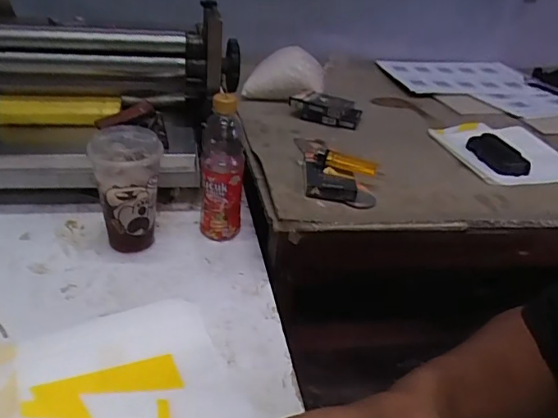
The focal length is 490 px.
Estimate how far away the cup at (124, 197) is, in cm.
62.3
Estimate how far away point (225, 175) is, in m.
0.62
